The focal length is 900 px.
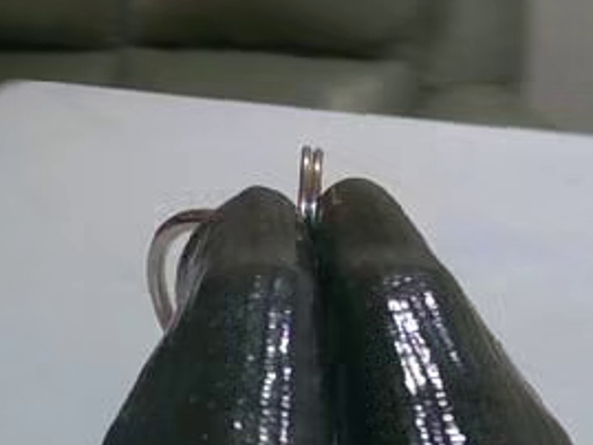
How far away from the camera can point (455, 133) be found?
0.83m

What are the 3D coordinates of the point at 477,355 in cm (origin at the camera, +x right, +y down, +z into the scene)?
(1.3, 1.0, 6.9)

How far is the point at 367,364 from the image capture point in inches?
2.73

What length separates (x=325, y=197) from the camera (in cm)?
10.4

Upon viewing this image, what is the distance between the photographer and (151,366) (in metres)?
0.07

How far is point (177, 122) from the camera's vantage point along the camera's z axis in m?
0.82

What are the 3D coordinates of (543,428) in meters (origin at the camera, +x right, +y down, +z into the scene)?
(0.018, 0.015, 0.068)

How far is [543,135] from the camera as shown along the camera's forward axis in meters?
0.85

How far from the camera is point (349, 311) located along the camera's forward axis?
0.07 meters

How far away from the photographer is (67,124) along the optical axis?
2.666ft
